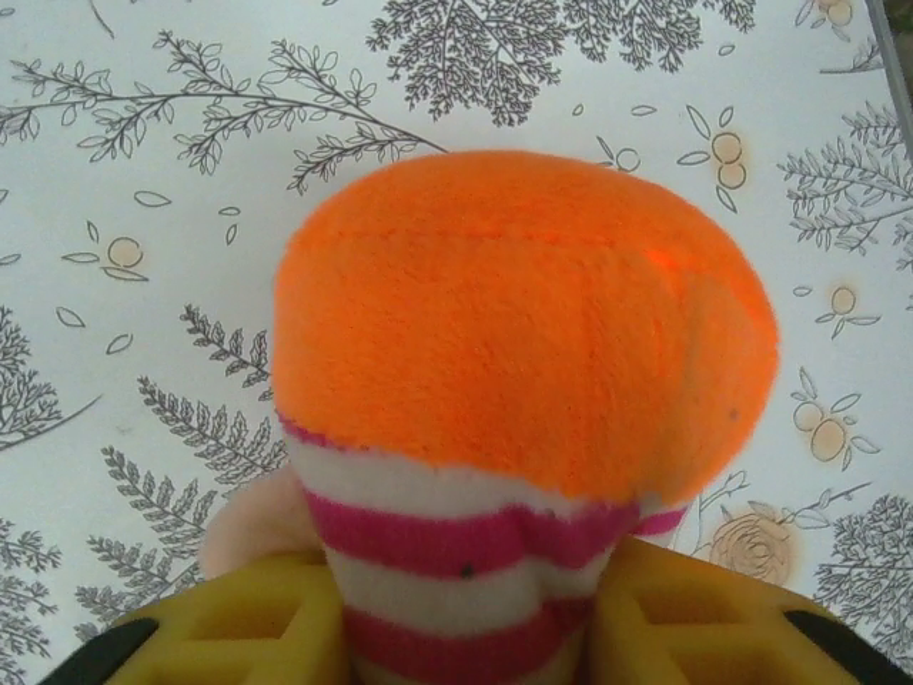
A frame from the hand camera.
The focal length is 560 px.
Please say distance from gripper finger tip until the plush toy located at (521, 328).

48 mm

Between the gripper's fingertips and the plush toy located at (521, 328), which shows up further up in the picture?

the plush toy located at (521, 328)

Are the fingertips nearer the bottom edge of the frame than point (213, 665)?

no

